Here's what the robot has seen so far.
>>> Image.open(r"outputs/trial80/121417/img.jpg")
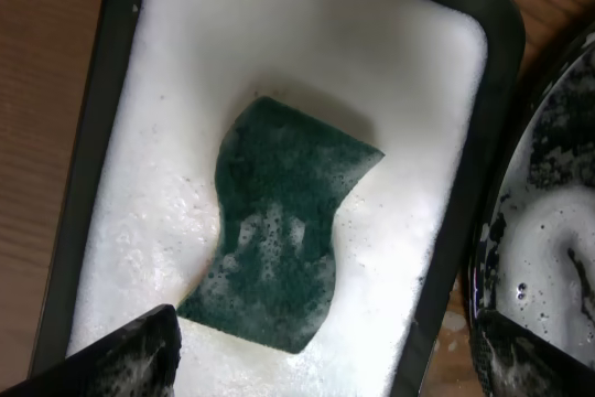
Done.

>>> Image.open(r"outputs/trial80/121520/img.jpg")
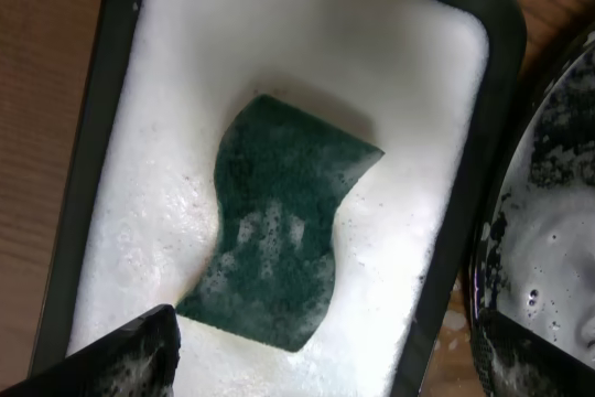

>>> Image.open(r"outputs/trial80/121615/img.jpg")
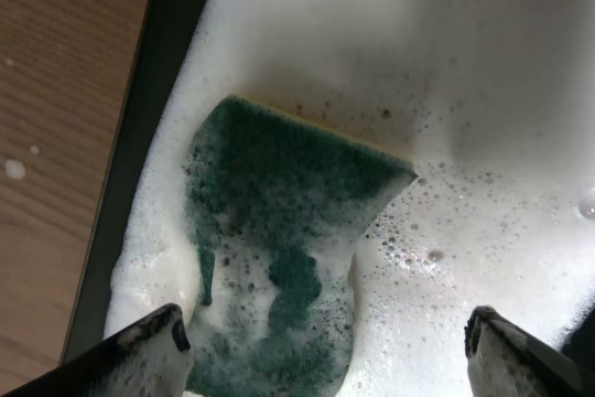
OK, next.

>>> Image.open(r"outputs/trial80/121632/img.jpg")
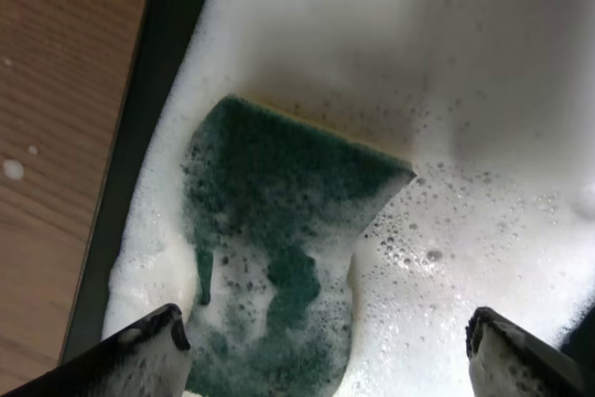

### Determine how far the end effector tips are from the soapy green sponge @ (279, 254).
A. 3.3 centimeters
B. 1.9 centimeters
A

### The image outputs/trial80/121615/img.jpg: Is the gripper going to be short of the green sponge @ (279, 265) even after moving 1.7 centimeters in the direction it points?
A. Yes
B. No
A

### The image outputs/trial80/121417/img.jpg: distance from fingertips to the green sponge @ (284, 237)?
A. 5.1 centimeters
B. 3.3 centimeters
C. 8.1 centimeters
C

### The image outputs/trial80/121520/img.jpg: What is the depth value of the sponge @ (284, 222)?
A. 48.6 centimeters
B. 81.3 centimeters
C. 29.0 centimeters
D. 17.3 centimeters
D

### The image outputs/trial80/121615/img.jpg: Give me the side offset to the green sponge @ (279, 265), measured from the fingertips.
1.5 centimeters left

